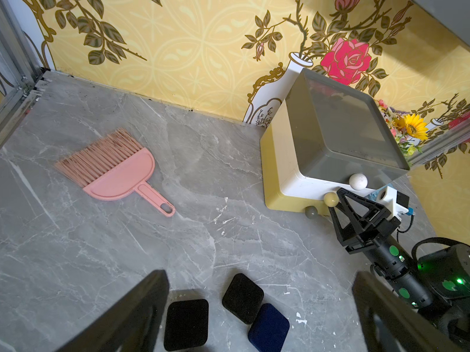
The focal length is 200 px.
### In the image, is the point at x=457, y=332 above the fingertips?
no

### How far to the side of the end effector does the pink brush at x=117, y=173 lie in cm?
25.3 centimetres to the left

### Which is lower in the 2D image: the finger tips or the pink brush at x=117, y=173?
the finger tips

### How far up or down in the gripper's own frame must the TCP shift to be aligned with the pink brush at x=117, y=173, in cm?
7.6 centimetres down

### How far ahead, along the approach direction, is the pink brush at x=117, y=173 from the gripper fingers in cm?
around 25.3 centimetres

